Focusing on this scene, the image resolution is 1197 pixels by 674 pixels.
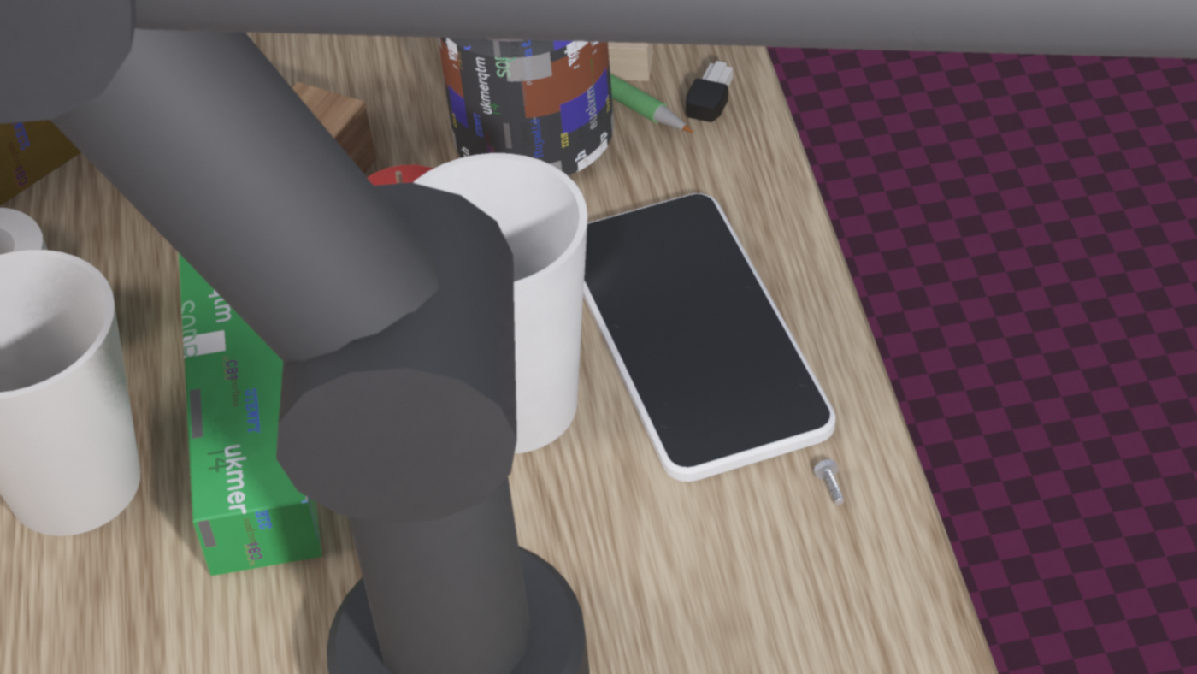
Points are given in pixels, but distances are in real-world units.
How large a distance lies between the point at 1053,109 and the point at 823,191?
0.28 m

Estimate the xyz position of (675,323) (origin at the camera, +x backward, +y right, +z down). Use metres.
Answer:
(-0.923, 0.034, -0.006)

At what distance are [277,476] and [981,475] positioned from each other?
1.18m

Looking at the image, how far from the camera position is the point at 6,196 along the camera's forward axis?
101.4 cm

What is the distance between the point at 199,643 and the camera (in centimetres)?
83.3

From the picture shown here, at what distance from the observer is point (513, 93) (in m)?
0.95

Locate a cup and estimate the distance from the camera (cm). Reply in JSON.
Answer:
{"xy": [67, 414], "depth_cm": 81.4}

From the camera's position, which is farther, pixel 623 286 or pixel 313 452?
pixel 623 286

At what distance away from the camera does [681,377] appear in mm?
901

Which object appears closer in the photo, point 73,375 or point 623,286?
point 73,375

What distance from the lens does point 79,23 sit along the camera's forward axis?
1.709 ft

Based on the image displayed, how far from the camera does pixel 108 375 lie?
824 mm

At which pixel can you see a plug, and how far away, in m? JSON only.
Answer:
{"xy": [709, 93], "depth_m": 1.020}

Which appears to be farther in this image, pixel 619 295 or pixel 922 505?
pixel 619 295

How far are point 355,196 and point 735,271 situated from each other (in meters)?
0.35

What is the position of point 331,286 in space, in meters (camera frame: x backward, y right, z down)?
(-0.613, -0.078, -0.015)

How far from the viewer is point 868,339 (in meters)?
0.92

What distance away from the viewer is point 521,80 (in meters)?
0.95

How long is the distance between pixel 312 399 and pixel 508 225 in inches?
10.22
